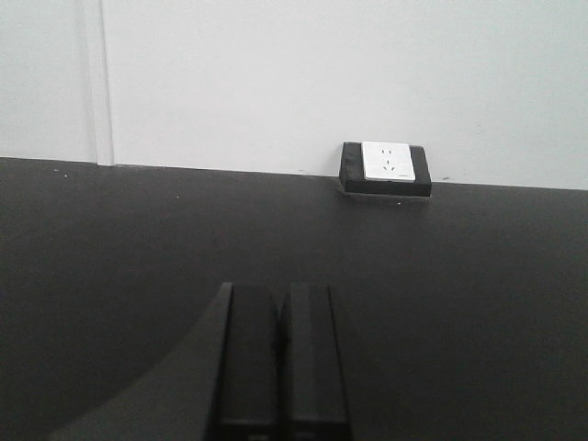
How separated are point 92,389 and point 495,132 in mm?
756

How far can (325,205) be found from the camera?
69.3cm

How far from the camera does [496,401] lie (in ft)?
1.087

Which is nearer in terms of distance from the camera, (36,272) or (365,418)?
(365,418)

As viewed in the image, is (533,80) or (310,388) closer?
(310,388)

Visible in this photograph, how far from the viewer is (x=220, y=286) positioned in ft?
1.496

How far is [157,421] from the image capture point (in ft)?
0.221

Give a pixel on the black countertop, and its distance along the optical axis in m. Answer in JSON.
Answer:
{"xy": [139, 239], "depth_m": 0.543}

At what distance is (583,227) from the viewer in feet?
2.192

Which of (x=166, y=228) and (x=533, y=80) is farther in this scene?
(x=533, y=80)

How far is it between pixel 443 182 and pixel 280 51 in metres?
0.377

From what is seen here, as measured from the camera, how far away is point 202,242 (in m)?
0.546

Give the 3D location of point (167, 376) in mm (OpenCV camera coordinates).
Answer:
(-20, 31, 80)

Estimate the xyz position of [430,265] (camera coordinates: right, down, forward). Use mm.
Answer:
(170, 75, 525)

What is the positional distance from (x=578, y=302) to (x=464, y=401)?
224 mm

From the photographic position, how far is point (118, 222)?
583 mm

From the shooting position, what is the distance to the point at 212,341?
0.093 meters

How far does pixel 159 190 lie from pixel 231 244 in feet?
0.715
